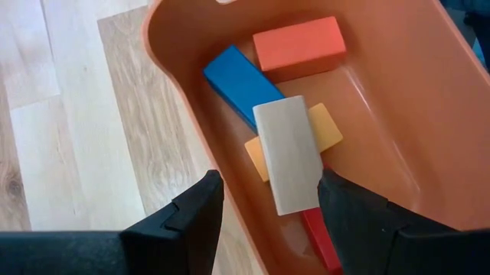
How far should the jaws open to grab the orange-red block at 300,49?
Answer: For the orange-red block at 300,49, the width is 0.037 m.
Tell me the distance from the viewpoint to the blue block at 239,82.
Answer: The blue block at 239,82 sits 0.169 m from the camera.
What is the longest dimension of the orange-red block at 300,49?
Answer: Measured end to end, the orange-red block at 300,49 is approximately 0.061 m.
